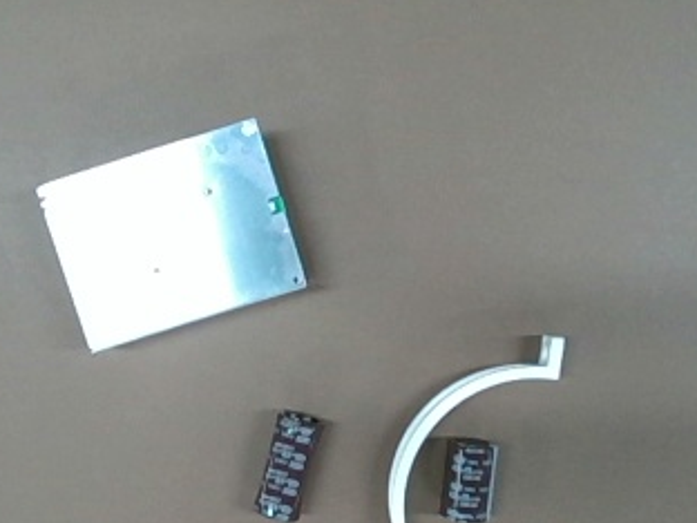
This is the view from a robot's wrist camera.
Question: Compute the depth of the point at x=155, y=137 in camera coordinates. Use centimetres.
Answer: About 52.2 centimetres.

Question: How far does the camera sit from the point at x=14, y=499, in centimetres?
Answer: Roughly 52.2 centimetres.

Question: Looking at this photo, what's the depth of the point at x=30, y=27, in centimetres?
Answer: Maybe 51.7 centimetres.

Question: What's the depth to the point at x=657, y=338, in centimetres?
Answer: Maybe 53.9 centimetres.

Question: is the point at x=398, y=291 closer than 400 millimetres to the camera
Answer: No.

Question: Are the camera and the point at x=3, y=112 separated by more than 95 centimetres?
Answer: No.

